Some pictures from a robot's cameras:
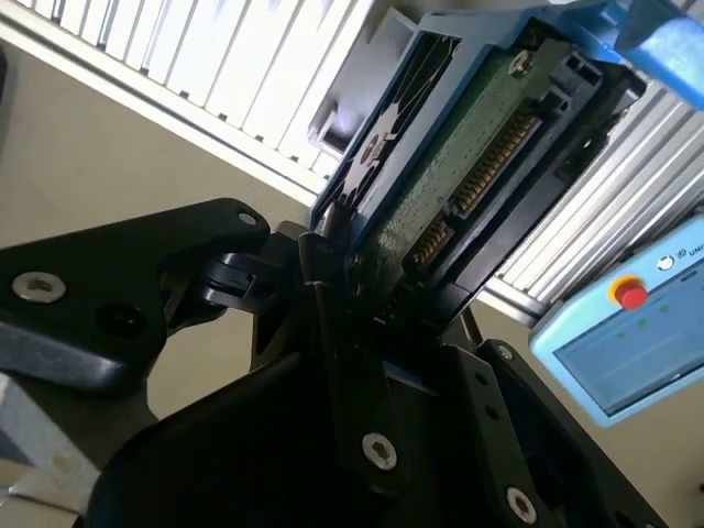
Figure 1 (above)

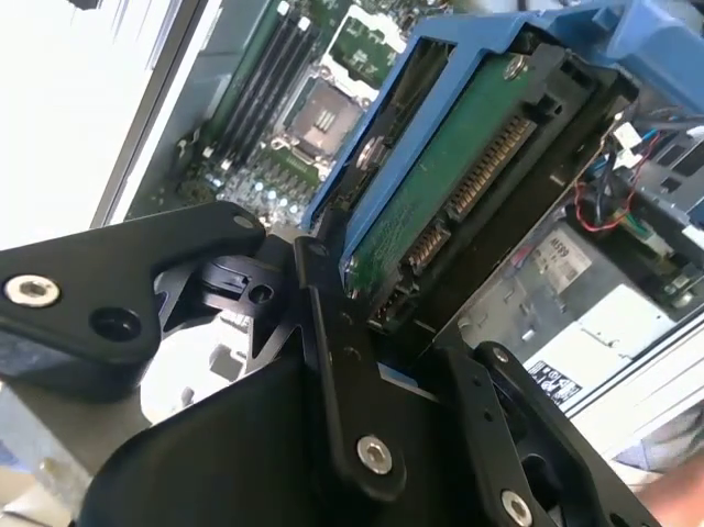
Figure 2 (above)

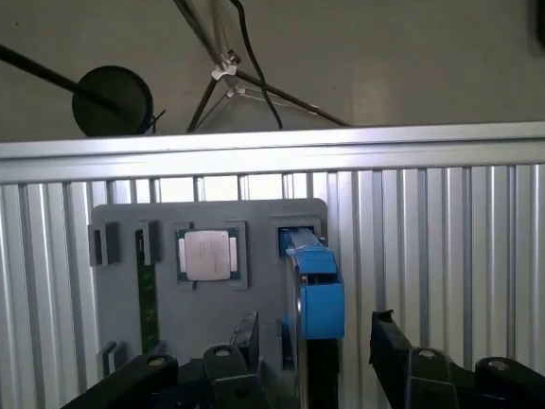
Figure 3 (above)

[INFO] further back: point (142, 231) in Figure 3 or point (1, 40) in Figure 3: point (1, 40) in Figure 3
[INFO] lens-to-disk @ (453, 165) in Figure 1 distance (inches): 4.0
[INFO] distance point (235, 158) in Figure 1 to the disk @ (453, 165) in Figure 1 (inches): 15.1
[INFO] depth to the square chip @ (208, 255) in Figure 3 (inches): 12.4
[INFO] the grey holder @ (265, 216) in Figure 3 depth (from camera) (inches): 12.8
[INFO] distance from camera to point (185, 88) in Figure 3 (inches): 44.3
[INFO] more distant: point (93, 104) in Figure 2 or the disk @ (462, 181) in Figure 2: point (93, 104) in Figure 2
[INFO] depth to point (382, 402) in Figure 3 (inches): 13.1
